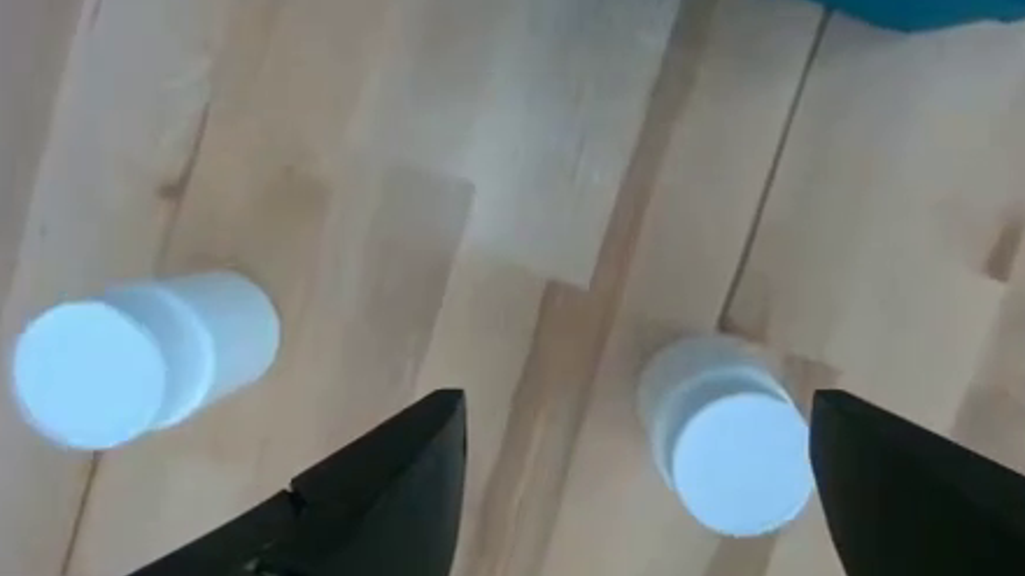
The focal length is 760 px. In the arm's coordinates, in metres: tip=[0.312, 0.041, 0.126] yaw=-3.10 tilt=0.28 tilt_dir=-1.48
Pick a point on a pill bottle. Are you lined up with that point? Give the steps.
Pill bottle: at (727, 439)
Where the gripper would land: (626, 326)
Gap right in the picture ≈ 0.022 m
Gap up in the picture ≈ -0.021 m
Picture right, in the arm's axes = (cos(yaw), sin(yaw)) = (cos(-3.10), sin(-3.10)) = (-0.999, -0.042)
Picture up, in the arm's axes = (-sin(yaw), cos(yaw)) = (0.042, -0.999)
Move = gap right * picture right + gap up * picture up = 0.022 * (-0.999, -0.042) + (-0.021) * (0.042, -0.999) = (-0.023, 0.020) m
New position = tip + move = (0.312, 0.041) + (-0.023, 0.020) = (0.289, 0.061) m
Distance to move = sqrt((-0.023)^2 + 0.020^2) = 0.030 m
Lined up (within 0.02 m)? 0.030 >= 0.02, so no
